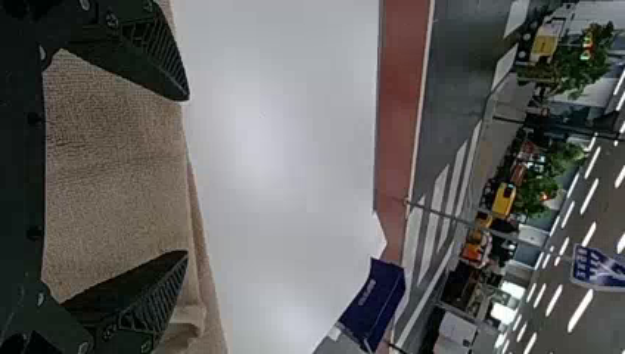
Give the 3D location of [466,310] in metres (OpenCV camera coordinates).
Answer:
(4.086, 3.580, 8.413)

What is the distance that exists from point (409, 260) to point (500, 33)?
3956 mm

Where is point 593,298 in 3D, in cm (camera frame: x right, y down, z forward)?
(471.2, 206.5, 531.0)

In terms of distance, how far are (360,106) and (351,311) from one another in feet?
6.200

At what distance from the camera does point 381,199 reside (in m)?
3.125

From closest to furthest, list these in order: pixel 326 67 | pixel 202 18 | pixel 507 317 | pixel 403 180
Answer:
pixel 202 18 → pixel 326 67 → pixel 403 180 → pixel 507 317

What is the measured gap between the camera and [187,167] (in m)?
0.254

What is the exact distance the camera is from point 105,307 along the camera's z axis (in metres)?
0.123

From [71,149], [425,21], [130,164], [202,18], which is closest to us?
[71,149]

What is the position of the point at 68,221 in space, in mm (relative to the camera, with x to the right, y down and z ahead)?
(-152, 29, 197)

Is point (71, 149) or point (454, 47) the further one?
point (454, 47)

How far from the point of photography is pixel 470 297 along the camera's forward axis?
846.1 centimetres

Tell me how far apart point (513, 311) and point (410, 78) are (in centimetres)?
814.3

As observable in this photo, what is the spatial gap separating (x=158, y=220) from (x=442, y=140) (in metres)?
4.349

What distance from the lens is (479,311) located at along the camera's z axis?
832.0 centimetres

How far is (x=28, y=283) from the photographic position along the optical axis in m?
0.091

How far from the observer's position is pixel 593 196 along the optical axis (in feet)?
22.936

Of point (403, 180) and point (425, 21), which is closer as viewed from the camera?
point (425, 21)

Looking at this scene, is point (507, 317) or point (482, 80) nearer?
point (482, 80)

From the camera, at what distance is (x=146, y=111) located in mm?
212

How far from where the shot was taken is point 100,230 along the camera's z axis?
8.43 inches

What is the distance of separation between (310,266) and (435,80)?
3.282m

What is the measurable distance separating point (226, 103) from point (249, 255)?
0.182 m
